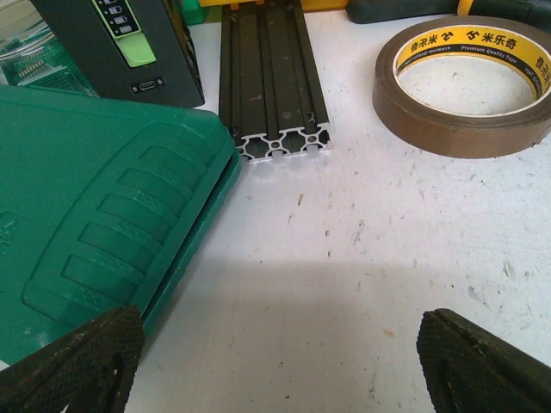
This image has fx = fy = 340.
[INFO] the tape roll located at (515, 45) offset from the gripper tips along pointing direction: 14.2 cm
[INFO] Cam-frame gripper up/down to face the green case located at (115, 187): Up
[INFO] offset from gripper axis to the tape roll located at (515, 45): Right by 13.2 cm, up by 7.5 cm
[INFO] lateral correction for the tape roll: Right by 13.2 cm
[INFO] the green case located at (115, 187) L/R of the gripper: Left
